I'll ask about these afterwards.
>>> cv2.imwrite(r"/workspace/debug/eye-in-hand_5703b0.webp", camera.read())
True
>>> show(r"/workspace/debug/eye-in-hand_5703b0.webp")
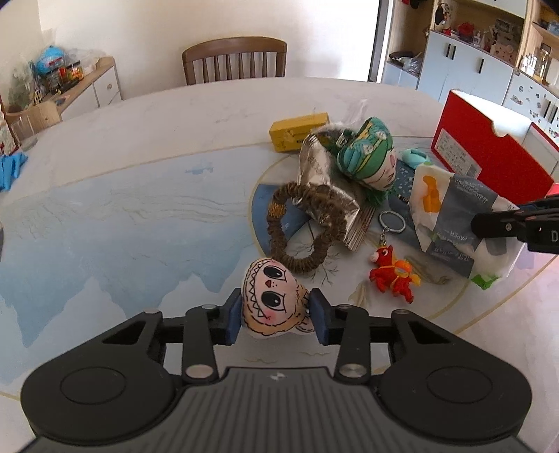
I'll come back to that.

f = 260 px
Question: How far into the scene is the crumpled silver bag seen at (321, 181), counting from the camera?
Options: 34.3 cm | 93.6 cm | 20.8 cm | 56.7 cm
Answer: 20.8 cm

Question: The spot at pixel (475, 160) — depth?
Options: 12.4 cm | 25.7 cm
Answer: 25.7 cm

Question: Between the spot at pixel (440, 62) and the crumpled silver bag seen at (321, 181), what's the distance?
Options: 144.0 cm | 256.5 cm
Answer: 256.5 cm

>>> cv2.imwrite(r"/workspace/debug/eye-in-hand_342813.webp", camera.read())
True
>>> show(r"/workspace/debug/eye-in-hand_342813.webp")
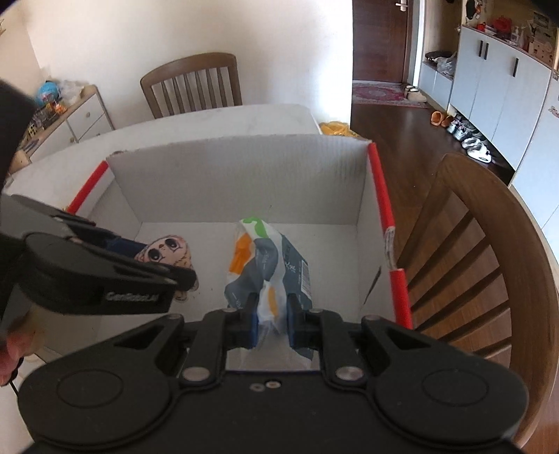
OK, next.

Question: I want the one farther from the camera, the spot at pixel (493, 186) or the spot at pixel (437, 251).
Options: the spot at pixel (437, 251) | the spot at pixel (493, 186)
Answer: the spot at pixel (437, 251)

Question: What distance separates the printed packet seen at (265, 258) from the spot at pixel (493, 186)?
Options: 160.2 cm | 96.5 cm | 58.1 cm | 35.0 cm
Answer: 35.0 cm

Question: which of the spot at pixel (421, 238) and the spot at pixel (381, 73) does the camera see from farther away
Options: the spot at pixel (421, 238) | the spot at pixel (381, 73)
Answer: the spot at pixel (381, 73)

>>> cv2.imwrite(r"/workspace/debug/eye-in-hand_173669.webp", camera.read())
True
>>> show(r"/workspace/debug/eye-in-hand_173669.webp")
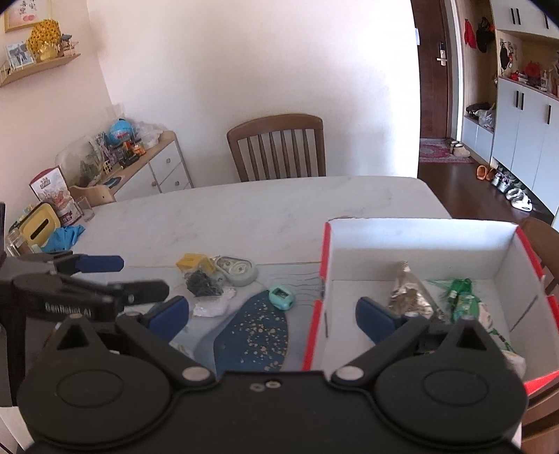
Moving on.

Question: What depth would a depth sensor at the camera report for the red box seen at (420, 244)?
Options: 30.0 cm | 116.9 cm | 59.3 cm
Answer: 30.0 cm

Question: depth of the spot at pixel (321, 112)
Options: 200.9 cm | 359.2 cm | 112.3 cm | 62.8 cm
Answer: 112.3 cm

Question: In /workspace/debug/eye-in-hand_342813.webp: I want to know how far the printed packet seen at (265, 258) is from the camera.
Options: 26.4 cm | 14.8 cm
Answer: 14.8 cm

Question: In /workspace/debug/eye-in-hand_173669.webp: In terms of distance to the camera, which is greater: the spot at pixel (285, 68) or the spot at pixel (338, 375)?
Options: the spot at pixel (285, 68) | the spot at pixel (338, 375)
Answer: the spot at pixel (285, 68)

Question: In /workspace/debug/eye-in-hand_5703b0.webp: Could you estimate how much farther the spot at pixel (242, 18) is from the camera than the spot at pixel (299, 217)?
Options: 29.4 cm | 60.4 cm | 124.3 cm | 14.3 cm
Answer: 60.4 cm

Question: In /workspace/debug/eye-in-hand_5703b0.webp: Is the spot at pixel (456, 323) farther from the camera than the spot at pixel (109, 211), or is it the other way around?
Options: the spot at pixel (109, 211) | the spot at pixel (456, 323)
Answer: the spot at pixel (109, 211)

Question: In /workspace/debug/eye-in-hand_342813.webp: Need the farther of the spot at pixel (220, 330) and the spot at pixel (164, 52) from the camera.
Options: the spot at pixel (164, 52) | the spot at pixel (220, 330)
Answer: the spot at pixel (164, 52)

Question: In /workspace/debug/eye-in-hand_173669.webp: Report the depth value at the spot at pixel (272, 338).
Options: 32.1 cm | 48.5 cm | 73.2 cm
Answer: 32.1 cm

